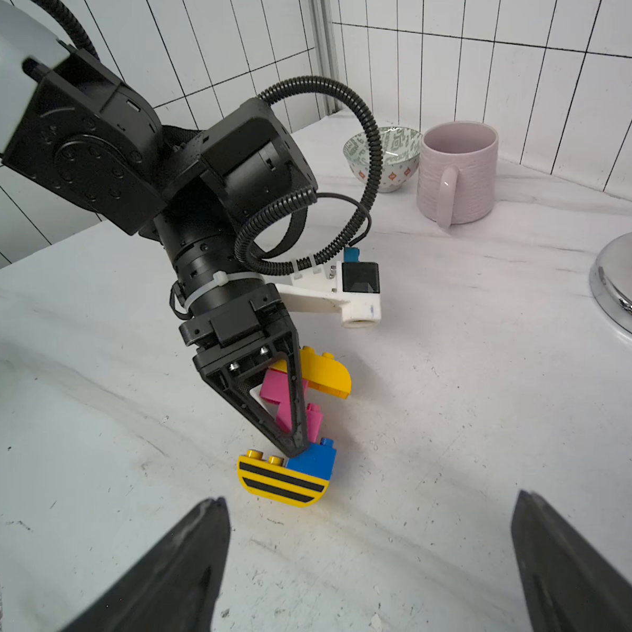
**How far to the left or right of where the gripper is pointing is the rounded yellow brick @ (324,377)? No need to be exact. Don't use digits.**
Three centimetres to the left

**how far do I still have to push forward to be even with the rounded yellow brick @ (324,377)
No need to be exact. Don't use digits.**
Sixteen centimetres

